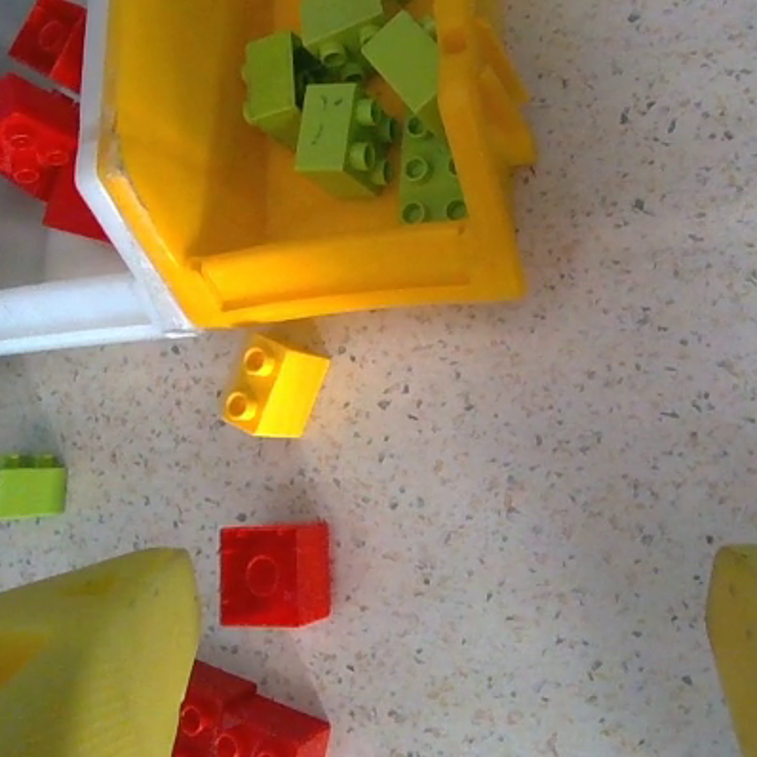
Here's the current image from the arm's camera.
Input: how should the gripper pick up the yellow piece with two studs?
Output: grip it by opposite sides
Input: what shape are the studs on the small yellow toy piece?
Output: they're round, like little hollow cylinders.
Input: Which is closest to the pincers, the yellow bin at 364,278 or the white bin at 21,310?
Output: the yellow bin
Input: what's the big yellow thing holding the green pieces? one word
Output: bin
